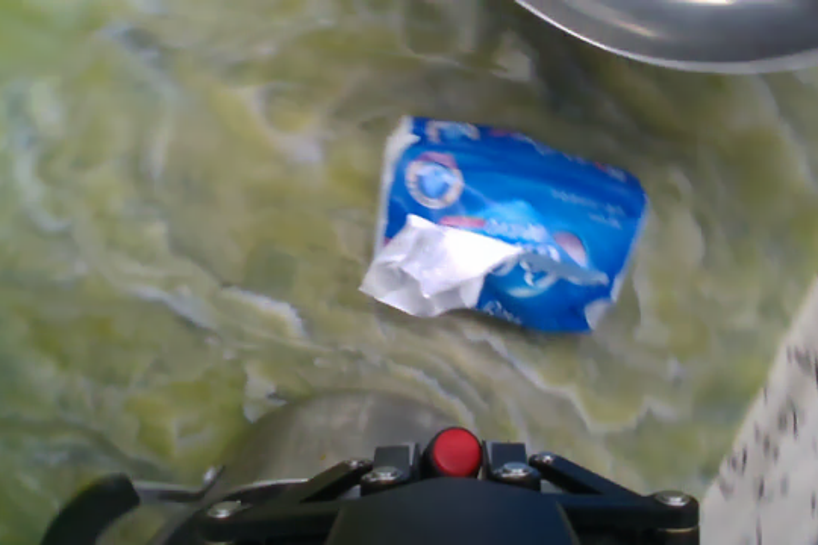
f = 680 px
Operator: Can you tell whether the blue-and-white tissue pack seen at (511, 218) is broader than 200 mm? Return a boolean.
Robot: False
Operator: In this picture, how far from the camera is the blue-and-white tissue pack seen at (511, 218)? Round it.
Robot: 38 cm
